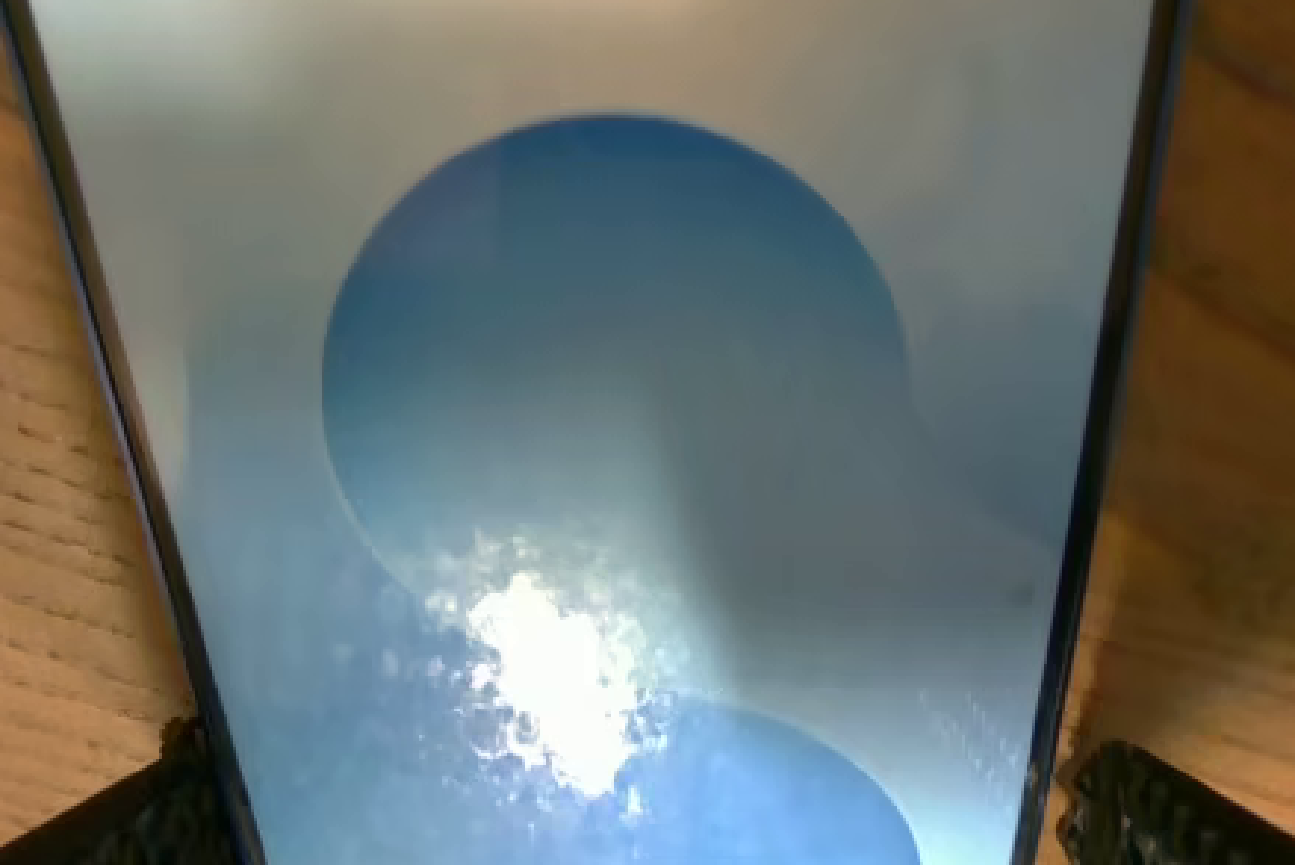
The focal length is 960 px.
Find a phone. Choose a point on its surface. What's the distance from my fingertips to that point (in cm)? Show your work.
Where the fingertips would meet: pixel (652, 804), depth: about 9.5 cm
Phone: pixel (606, 240), depth: about 6.9 cm
Forward = object depth - fingertip depth = 6.9 - 9.5 = -2.6 cm
Right of the fingertips: about -0.3 cm
Down from the fingertips: about -5.0 cm
Total distance = sqrt(forward^2 + right^2 + down^2) = sqrt((-2.6)^2 + (-0.3)^2 + (-5.0)^2) = 5.6 cm
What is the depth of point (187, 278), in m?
0.071
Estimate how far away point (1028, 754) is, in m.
0.090
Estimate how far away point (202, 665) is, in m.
0.086
